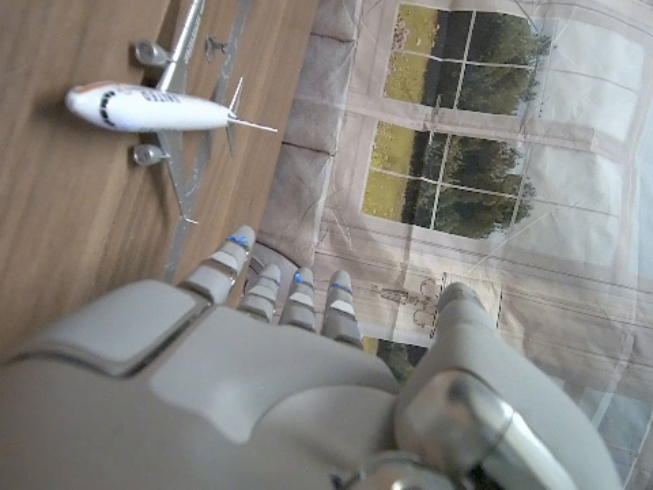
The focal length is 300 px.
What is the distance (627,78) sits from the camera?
48.6 cm

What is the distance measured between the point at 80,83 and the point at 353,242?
16.71 inches

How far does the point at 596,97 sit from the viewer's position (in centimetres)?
47.7

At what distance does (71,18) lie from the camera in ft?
0.368

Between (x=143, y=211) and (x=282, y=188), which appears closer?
(x=143, y=211)

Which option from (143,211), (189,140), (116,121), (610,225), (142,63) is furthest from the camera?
(610,225)

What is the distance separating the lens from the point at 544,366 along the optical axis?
1.669 ft

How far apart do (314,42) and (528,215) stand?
453 mm

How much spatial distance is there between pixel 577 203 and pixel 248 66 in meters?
0.521

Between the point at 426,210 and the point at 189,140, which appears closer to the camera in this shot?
the point at 189,140

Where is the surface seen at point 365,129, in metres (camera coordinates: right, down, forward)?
(0.068, -0.183, 0.528)

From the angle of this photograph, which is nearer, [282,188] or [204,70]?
[204,70]

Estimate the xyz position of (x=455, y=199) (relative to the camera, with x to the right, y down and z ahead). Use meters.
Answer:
(0.223, -0.072, 0.518)

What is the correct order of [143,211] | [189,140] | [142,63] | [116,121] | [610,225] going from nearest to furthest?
[116,121] < [142,63] < [143,211] < [189,140] < [610,225]

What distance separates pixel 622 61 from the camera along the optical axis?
486mm

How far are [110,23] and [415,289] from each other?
18.83 inches

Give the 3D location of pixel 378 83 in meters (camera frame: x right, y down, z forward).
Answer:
(0.092, -0.257, 0.530)

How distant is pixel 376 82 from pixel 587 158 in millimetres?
359

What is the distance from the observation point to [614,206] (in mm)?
477

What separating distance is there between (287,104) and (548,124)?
16.56 inches

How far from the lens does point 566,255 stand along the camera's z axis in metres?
0.483

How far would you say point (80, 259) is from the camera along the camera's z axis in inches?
5.52

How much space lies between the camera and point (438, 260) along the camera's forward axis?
0.512 metres
